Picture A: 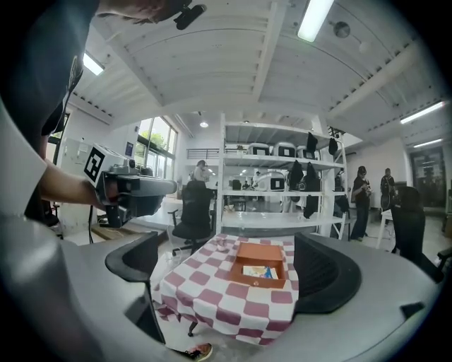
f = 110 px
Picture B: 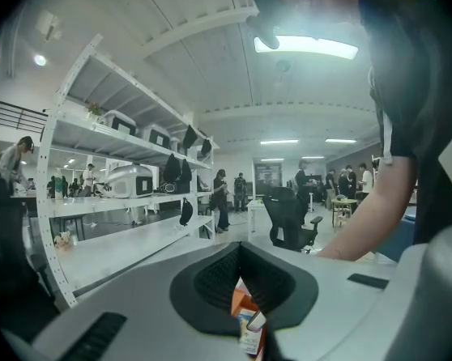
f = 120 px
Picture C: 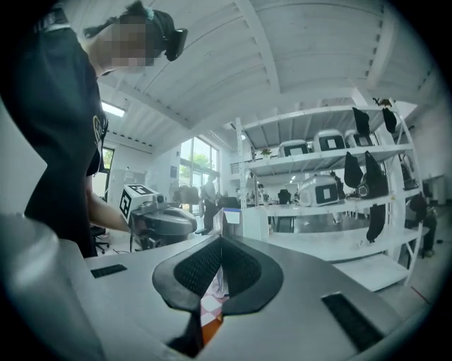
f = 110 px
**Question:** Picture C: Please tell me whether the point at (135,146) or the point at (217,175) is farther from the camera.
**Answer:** The point at (217,175).

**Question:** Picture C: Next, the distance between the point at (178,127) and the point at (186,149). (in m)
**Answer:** Roughly 2.62 meters.

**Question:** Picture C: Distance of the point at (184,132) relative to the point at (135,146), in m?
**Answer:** Roughly 1.71 meters.

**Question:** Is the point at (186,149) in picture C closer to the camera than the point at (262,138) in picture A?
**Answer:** No.

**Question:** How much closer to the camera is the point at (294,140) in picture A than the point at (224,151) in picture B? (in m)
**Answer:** 3.63 meters.

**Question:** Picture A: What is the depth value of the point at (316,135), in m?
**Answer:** Roughly 1.18 meters.

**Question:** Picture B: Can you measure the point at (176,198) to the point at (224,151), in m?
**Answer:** Roughly 4.22 meters.

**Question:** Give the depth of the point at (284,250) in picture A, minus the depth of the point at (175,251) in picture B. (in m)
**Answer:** -0.97 meters.

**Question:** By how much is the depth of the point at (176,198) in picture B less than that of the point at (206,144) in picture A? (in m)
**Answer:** 5.40 meters.

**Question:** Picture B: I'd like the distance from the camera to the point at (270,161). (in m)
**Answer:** Roughly 4.76 meters.

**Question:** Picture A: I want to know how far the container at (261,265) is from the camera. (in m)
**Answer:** Roughly 0.45 meters.

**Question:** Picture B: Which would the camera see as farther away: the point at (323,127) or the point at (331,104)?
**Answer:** The point at (323,127).

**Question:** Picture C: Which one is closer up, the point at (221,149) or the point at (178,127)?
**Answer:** The point at (178,127).

